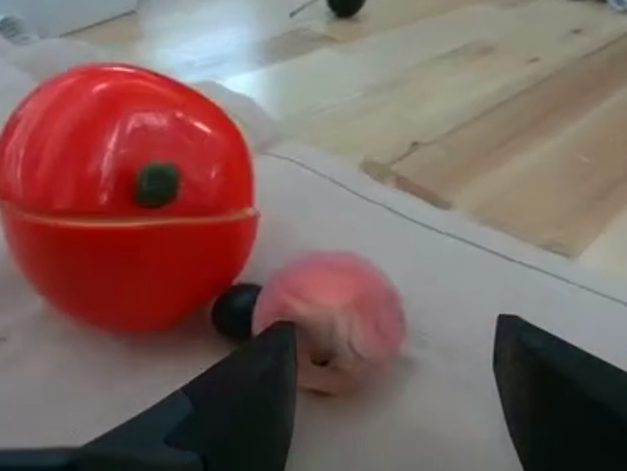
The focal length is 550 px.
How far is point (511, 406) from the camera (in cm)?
9.6
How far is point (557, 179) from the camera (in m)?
0.212
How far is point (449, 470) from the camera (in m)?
0.108
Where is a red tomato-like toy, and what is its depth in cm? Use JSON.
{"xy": [122, 179], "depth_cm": 10.6}
